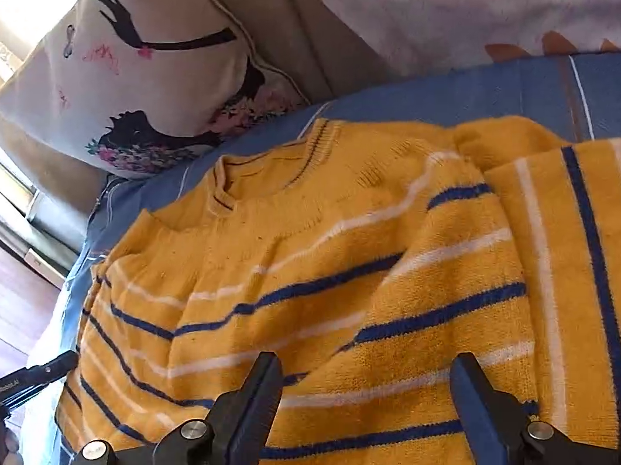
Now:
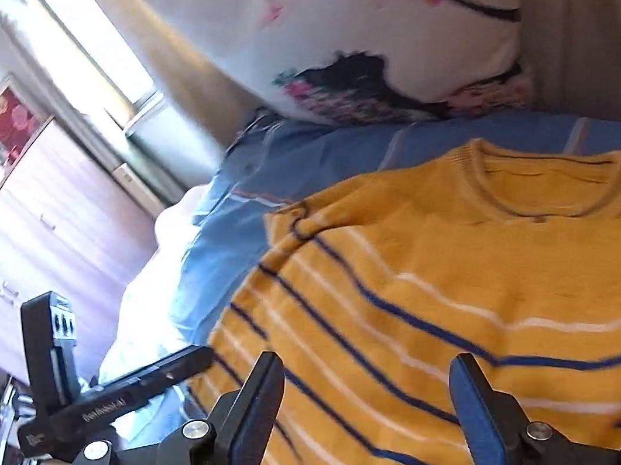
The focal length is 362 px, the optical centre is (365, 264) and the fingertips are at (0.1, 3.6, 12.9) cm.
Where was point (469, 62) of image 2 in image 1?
[202, 92]
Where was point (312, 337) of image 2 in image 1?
[102, 354]
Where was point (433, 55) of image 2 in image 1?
[173, 96]
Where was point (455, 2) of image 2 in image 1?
[163, 49]
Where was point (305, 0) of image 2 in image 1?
[75, 84]
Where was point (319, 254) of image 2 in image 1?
[105, 289]
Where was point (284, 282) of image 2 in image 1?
[91, 317]
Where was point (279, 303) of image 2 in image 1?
[87, 335]
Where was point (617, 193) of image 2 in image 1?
[315, 158]
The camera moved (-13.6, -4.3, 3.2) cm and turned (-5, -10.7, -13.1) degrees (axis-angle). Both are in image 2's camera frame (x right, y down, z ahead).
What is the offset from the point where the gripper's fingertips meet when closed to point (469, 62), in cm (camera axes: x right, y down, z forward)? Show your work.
Same point in image 1: (202, 92)
Lens distortion: too large to triangulate
Estimated depth ≈ 25.0 cm
Right of the camera ≈ 8.3 cm
Down from the camera ≈ -16.3 cm
From the fingertips = (right, down, depth) - fingertips = (8.3, -16.3, 25.0) - (0.1, 3.6, 12.9) = (8.2, -19.9, 12.1) cm
Between the fingers? no
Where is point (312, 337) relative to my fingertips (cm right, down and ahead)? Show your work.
Same point in image 1: (102, 354)
Lens distortion: too large to triangulate
Estimated depth ≈ 24.7 cm
Right of the camera = (x - centre x) × depth / focal length = (312 - 365) × 24.7 / 362 = -3.6 cm
Down from the camera = (y - centre y) × depth / focal length = (337 - 264) × 24.7 / 362 = 5.0 cm
From the fingertips = (right, down, depth) - fingertips = (-3.6, 5.0, 24.7) - (0.1, 3.6, 12.9) = (-3.7, 1.4, 11.8) cm
Between the fingers? no
